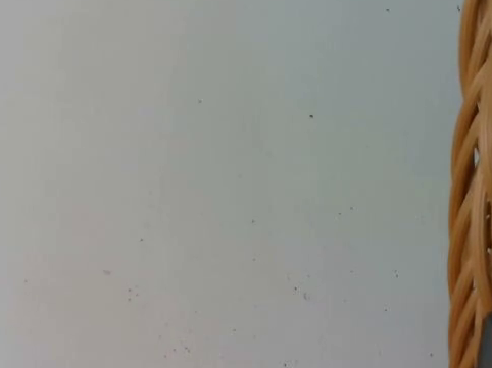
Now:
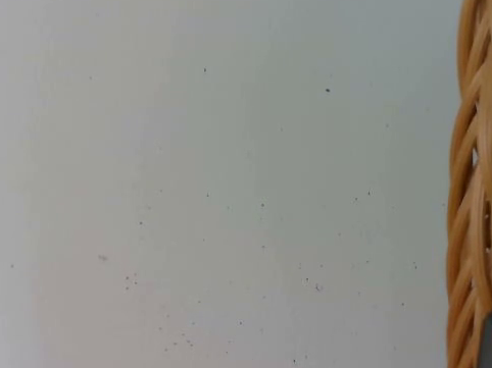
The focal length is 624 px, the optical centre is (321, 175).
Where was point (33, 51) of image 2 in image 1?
[41, 85]
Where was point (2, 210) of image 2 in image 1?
[14, 229]
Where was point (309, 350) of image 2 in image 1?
[300, 355]
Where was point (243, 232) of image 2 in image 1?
[235, 246]
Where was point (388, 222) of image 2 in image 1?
[370, 234]
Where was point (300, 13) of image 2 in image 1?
[283, 44]
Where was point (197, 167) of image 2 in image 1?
[191, 187]
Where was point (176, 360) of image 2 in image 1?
[175, 366]
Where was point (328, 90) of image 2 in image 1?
[311, 113]
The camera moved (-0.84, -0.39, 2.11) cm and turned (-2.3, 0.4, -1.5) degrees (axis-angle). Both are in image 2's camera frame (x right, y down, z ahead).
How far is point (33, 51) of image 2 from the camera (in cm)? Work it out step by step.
In image 1: (41, 85)
Lens distortion: small
With the camera's turn undone = (41, 85) rotated by (2.3, -0.4, 1.5) degrees = (37, 51)
Disparity in x = 37 - 33 = 4 px, too small to triangulate
Estimated depth ≈ 21.4 cm
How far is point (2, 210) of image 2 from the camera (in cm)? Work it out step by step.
In image 1: (14, 229)
Lens distortion: small
With the camera's turn undone = (14, 229) rotated by (2.3, -0.4, 1.5) degrees = (8, 196)
Disparity in y = 196 - 210 = -14 px
Pixels from centre = 196 - 175 = 21 px
Depth = (focal length × move down - pixels from centre × move ahead) / disparity = (624 × (-0.39) - 21 × 2.11) / (-14) = (-243.36 - 44.31) / (-14) = -287.67 / (-14) = 20.5 cm
